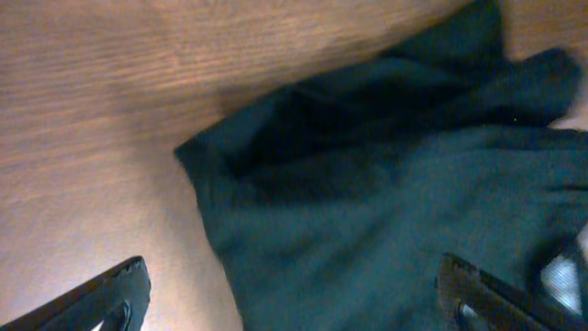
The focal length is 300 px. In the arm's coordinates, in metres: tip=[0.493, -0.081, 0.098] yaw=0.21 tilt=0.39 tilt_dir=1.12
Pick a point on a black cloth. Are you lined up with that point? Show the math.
Black cloth: at (395, 164)
Going straight down, the gripper lands at: (257, 198)
Gap right in the picture ≈ 0.095 m
Gap up in the picture ≈ 0.019 m
Picture right, in the arm's axes = (cos(yaw), sin(yaw)) = (cos(0.21), sin(0.21)) = (0.978, 0.208)
Picture up, in the arm's axes = (-sin(yaw), cos(yaw)) = (-0.208, 0.978)
Move = gap right · picture right + gap up · picture up = 0.095 · (0.978, 0.208) + 0.019 · (-0.208, 0.978) = (0.089, 0.038) m
New position = tip + move = (0.493, -0.081) + (0.089, 0.038) = (0.582, -0.043) m
Distance to move = √(0.089² + 0.038²) = 0.097 m
Lined up (within 0.02 m)? 0.097 ≥ 0.02, so no
